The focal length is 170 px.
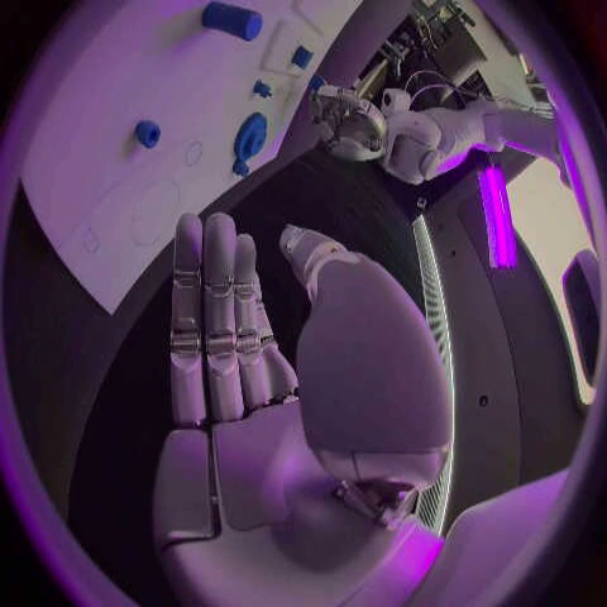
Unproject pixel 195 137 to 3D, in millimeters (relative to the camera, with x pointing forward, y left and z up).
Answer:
(116, 99, 127)

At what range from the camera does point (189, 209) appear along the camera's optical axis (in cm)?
18.3

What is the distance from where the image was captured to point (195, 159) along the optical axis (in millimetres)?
138

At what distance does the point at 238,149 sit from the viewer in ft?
0.611

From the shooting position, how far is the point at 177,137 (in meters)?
0.098

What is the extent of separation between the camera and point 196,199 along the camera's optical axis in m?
0.186

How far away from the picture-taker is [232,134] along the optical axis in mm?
162

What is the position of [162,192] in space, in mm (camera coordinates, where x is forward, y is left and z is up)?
(123, 134, 87)

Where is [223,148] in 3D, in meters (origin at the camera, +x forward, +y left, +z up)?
(0.167, 0.094, 0.153)

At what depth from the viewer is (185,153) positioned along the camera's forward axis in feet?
0.391

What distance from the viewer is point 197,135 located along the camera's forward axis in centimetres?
11.8

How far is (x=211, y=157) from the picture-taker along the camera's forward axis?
16.0cm
